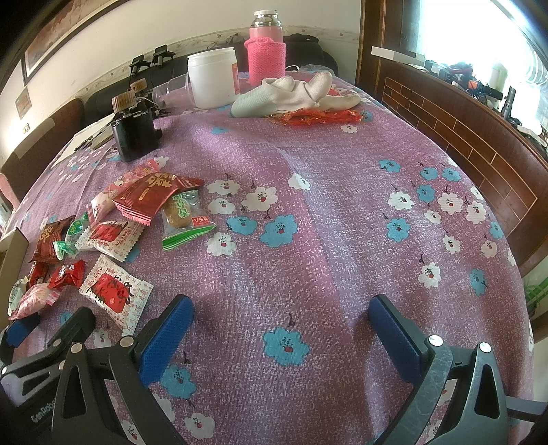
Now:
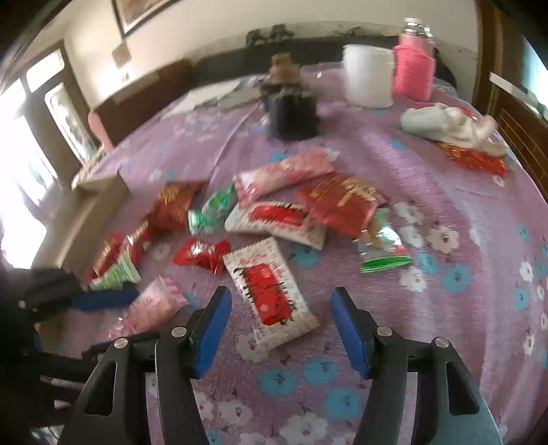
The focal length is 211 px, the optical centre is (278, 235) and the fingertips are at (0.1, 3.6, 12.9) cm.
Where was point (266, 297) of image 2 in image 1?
[111, 293]
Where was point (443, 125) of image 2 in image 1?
[271, 97]
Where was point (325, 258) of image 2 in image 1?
[144, 250]
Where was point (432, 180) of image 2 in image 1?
[246, 150]
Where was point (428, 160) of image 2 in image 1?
[252, 134]
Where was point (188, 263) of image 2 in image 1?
[57, 285]
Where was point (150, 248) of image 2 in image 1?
[41, 282]
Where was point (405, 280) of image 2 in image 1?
[210, 247]
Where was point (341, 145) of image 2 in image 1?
[173, 150]
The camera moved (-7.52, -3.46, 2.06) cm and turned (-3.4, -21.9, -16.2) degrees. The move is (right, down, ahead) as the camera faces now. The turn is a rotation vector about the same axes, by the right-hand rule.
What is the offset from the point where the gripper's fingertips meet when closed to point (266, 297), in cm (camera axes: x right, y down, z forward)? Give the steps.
Match in image 1: (111, 293)
Lens distortion: too large to triangulate
Estimated depth ≈ 13.3 cm
Right of the camera ≈ -0.8 cm
Down from the camera ≈ 4.1 cm
From the fingertips = (right, down, depth) - fingertips = (-0.8, 4.1, 13.3) - (0.1, 3.6, 12.9) = (-0.9, 0.5, 0.4) cm
Between the fingers? yes
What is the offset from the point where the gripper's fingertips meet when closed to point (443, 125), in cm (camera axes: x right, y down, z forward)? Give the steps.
Match in image 1: (271, 97)
Lens distortion: too large to triangulate
Estimated depth ≈ 16.4 cm
Right of the camera ≈ 19.2 cm
Down from the camera ≈ -12.8 cm
From the fingertips = (right, down, depth) - fingertips = (19.2, -12.8, 16.4) - (0.1, 3.6, 12.9) = (19.1, -16.4, 3.5) cm
Between the fingers? no
